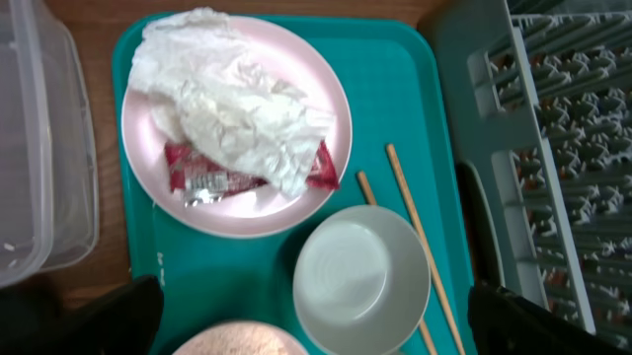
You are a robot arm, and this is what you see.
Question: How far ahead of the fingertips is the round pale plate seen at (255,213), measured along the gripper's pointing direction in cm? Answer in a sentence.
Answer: For the fingertips to be even with the round pale plate seen at (255,213), the arm must advance 16.5 centimeters.

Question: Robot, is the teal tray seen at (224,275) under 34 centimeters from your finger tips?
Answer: Yes.

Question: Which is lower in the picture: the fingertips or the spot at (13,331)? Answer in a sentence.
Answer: In the picture, the spot at (13,331) appears lower than the fingertips.

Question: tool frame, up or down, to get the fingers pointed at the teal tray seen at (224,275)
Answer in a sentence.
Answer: To aim directly at the teal tray seen at (224,275), the end effector must shift, in its own frame, down.

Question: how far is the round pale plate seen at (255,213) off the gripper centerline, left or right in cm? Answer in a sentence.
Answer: The lateral move that lines the hand up with the round pale plate seen at (255,213) is 5.3 centimeters to the left.

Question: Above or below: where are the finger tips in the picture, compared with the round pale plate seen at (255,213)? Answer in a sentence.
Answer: In the picture, the finger tips are below the round pale plate seen at (255,213).

